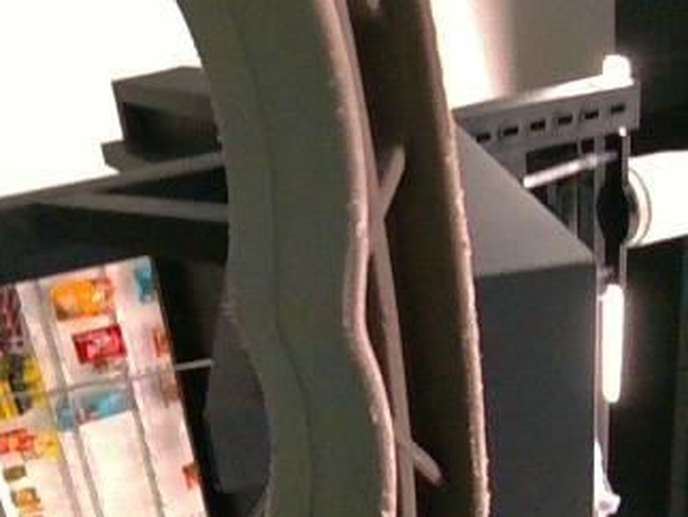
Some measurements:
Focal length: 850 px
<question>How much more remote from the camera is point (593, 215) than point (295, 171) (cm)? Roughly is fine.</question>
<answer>74</answer>
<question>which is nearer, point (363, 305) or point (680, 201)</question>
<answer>point (363, 305)</answer>
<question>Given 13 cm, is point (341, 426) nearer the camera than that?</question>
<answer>yes</answer>
